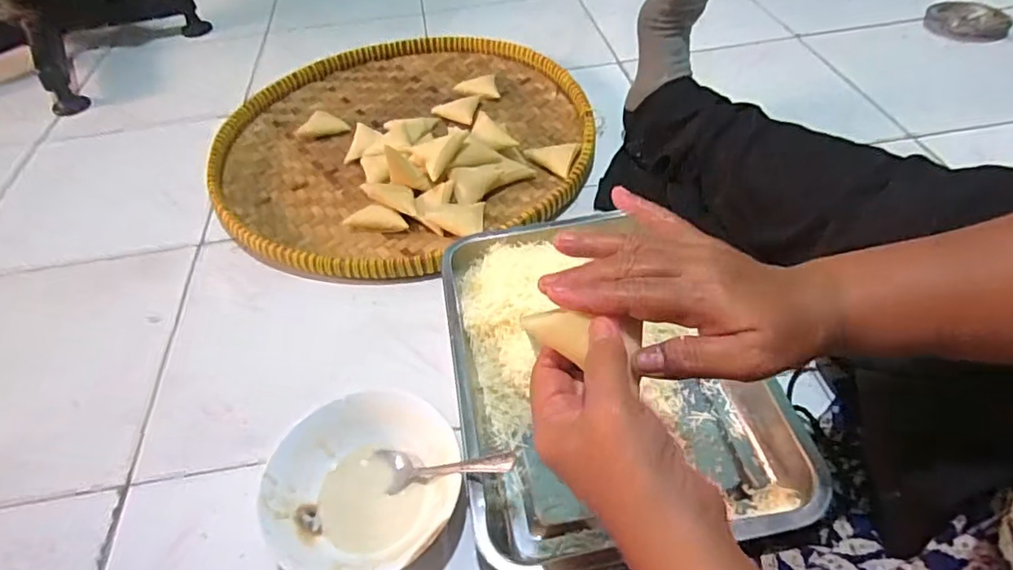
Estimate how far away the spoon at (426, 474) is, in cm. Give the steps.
Edges: (374, 456), (516, 456)
Actual span across the line of sight: about 10.7 cm
Span in pixels = 516 - 374 = 142 px
Focal length: about 570 px
Depth = focal length * actual span / span in pixels = 570 * 10.7 / 142 = 43.0 cm
